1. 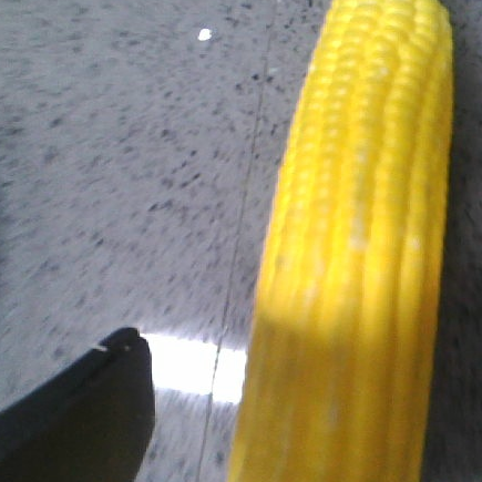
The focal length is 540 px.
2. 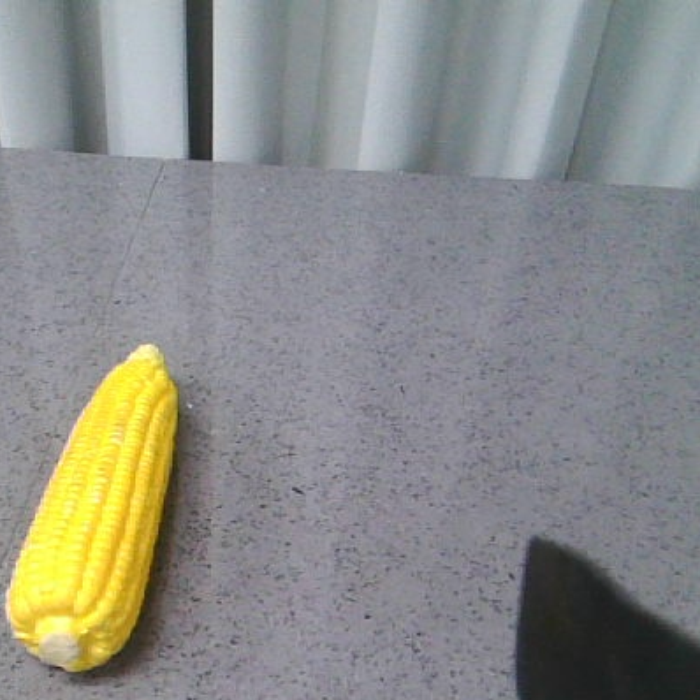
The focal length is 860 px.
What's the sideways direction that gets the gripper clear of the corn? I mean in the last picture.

right

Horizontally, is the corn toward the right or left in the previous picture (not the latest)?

right

